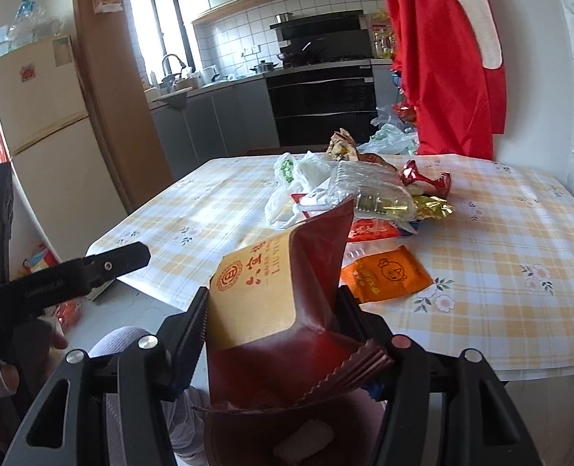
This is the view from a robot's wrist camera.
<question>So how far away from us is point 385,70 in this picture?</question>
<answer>about 156.8 cm</answer>
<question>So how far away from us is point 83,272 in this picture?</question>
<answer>about 10.7 cm</answer>
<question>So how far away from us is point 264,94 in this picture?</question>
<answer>about 203.9 cm</answer>
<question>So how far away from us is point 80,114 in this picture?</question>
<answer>about 86.8 cm</answer>
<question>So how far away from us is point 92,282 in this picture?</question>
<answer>about 11.5 cm</answer>
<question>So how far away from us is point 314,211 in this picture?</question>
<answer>about 33.5 cm</answer>
